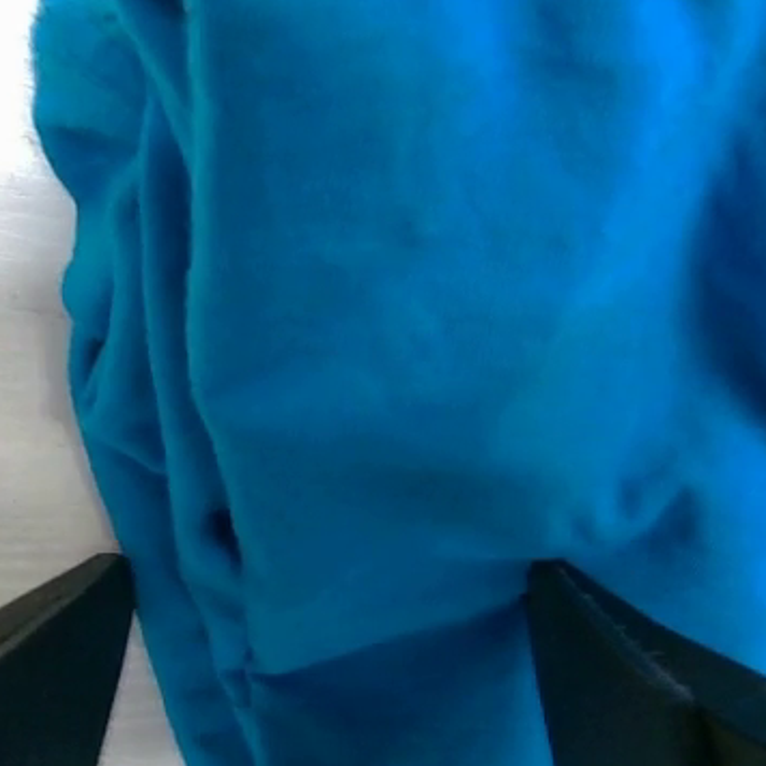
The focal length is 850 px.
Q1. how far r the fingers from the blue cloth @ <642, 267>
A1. 7.2 centimeters

